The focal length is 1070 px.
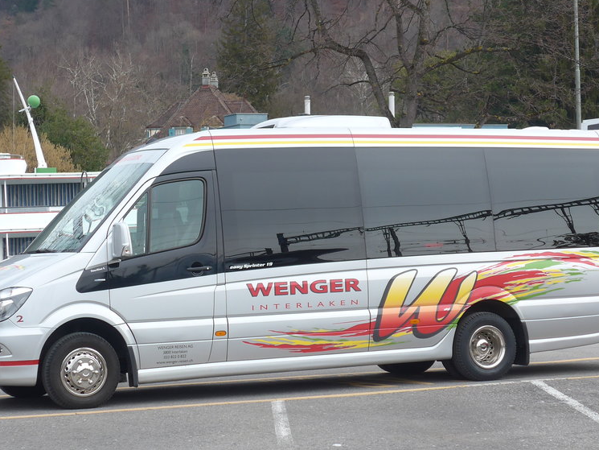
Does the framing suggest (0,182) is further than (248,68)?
Yes

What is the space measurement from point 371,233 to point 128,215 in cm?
265

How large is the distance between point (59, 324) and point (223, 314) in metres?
1.60

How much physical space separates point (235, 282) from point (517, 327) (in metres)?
3.49

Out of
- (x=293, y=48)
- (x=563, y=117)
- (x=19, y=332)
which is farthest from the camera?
(x=293, y=48)

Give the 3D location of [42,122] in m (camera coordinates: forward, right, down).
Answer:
(70.83, -17.05, -6.77)

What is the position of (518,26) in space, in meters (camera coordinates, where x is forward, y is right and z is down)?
(25.48, 5.22, -4.72)

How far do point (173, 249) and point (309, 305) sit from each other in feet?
5.06

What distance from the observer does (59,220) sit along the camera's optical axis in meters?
11.4

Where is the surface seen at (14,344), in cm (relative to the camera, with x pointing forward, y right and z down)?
(1005, -267, 112)

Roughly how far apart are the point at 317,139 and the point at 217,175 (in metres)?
1.28

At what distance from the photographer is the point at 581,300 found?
12.4 metres

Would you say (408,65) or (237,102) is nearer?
(408,65)

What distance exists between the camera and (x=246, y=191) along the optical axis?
1099 cm

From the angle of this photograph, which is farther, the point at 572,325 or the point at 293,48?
the point at 293,48

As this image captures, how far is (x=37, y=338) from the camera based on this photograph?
33.2 ft

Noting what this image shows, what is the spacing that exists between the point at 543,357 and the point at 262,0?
1482 centimetres

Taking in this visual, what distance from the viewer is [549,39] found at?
25.6m

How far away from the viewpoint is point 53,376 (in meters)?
10.2

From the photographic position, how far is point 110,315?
33.8 ft

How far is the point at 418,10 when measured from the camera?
24.6 metres

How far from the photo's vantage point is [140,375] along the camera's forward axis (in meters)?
10.4

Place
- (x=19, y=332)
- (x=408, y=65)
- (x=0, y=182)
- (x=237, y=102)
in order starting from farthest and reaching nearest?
(x=237, y=102), (x=0, y=182), (x=408, y=65), (x=19, y=332)
